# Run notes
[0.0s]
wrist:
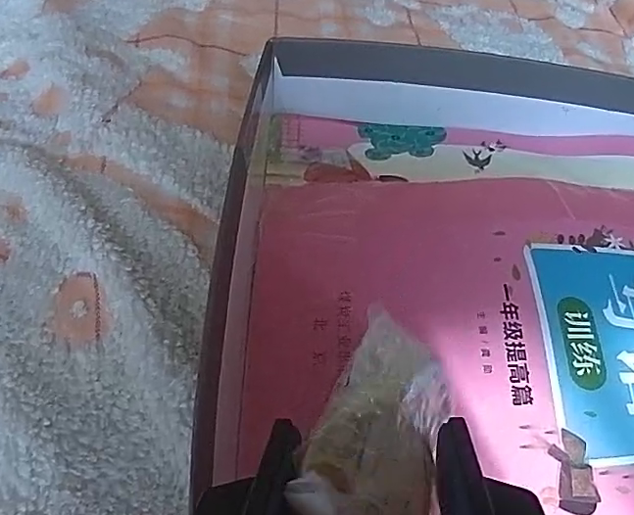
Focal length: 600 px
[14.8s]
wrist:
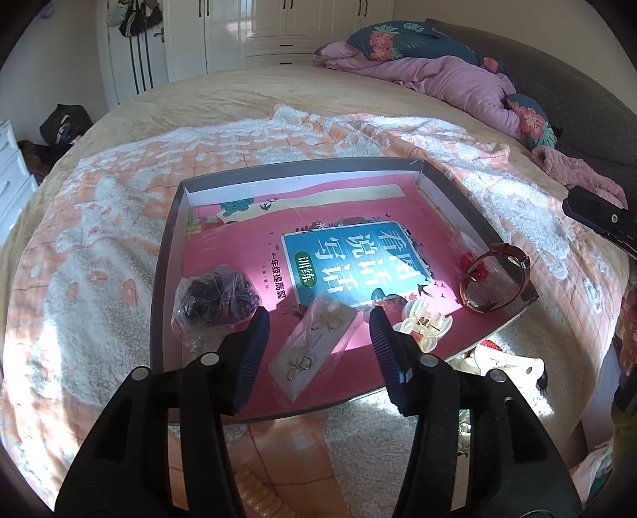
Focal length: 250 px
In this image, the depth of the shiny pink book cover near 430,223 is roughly 25.9 cm.
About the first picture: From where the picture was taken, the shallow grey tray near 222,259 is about 15.9 cm away.
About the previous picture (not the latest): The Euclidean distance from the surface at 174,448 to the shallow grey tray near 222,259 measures 5.4 cm.
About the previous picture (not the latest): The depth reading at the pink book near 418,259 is 20.3 cm.
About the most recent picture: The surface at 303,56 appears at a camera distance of 189.7 cm.
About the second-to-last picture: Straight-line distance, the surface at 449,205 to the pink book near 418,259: 3.1 cm.
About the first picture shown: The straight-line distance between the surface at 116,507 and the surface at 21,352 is 5.9 cm.
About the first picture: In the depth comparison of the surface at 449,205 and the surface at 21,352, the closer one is the surface at 21,352.
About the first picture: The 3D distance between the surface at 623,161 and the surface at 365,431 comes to 20.6 cm.
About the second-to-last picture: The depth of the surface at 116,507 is 14.8 cm.
